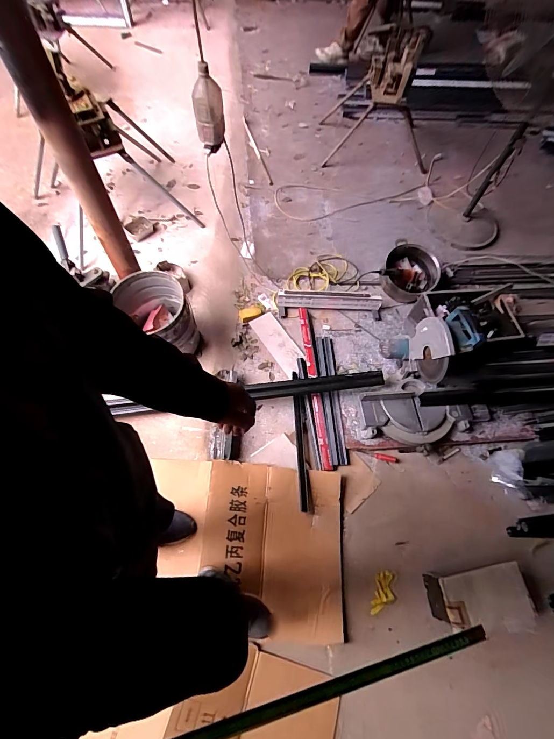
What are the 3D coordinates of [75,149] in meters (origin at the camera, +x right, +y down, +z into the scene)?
(-0.608, -0.663, 1.046)

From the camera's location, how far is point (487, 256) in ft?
6.482

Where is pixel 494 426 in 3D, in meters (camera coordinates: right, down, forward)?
(0.947, 0.250, 1.512)

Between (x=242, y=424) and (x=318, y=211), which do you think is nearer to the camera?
(x=242, y=424)

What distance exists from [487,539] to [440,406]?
0.534m

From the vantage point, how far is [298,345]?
5.440 ft

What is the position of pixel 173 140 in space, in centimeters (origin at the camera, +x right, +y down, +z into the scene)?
(-63.8, -141.1, 213.7)

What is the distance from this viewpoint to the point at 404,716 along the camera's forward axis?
1.102 meters

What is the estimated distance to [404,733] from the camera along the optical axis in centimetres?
108.0

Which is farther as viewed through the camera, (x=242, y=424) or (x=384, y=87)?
(x=384, y=87)

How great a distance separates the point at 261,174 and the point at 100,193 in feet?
3.763

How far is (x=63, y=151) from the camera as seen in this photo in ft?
3.425

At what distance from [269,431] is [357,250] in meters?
1.124

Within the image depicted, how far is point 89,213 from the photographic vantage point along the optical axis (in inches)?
47.73

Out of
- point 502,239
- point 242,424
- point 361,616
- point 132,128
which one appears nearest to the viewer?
point 242,424

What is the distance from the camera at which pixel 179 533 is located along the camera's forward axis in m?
1.222

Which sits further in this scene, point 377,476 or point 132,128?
point 132,128

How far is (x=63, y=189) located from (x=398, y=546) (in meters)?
2.399

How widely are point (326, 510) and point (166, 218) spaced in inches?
64.11

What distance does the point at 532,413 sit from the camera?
153.0 centimetres

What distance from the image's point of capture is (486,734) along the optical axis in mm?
1092

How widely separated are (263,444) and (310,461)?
0.678 feet

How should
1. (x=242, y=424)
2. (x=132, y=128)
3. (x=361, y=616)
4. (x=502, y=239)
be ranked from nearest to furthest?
(x=242, y=424) → (x=361, y=616) → (x=132, y=128) → (x=502, y=239)
